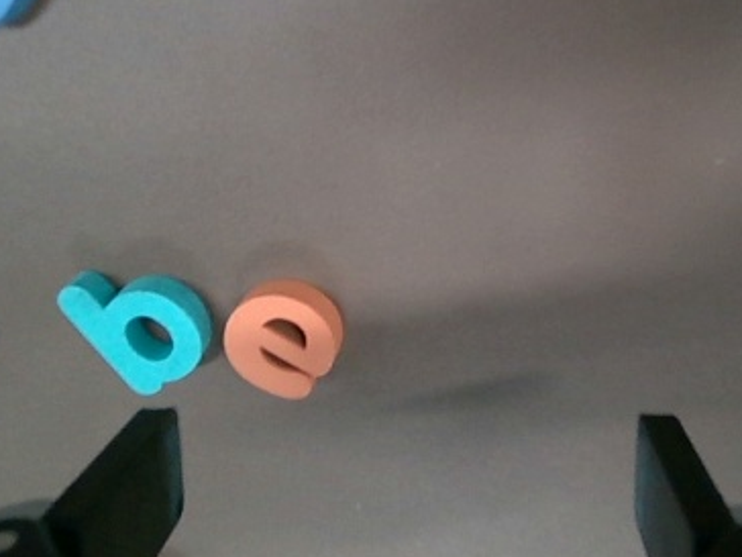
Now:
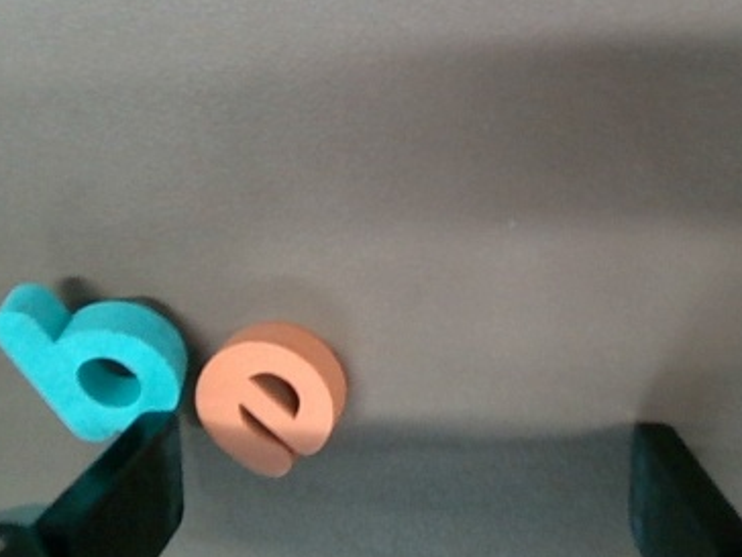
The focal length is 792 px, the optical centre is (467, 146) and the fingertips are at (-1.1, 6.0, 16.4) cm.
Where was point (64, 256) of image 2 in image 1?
[97, 259]
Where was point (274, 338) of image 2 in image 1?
[276, 291]
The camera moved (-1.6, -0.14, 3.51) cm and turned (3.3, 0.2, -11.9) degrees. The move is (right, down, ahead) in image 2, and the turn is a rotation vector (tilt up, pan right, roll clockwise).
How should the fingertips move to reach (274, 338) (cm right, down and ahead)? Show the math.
Match in image 1: (276, 291)
Lens distortion: small
Without the rotation = (276, 291) rotated by (-3.3, -0.2, 11.9) degrees = (240, 295)
Disparity in y = 295 − 338 = -43 px
Pixels from centre = 295 − 146 = 149 px
Depth = (focal length × move down − pixels from centre × move ahead) ÷ disparity = (792 × (-0.14) − 149 × 3.51) ÷ (-43) = (-110.88 − 522.99) ÷ (-43) = -633.87 ÷ (-43) = 14.7 cm
Right of the camera = (x − centre x) × depth ÷ focal length = (274 − 467) × 14.7 ÷ 792 = -3.6 cm
Down from the camera = (y − centre y) × depth ÷ focal length = (338 − 146) × 14.7 ÷ 792 = 3.6 cm
From the fingertips = (right, down, depth) − fingertips = (-3.6, 3.6, 14.7) − (-1.1, 6.0, 16.4) = (-2.5, -2.4, -1.7) cm
Between the fingers? no
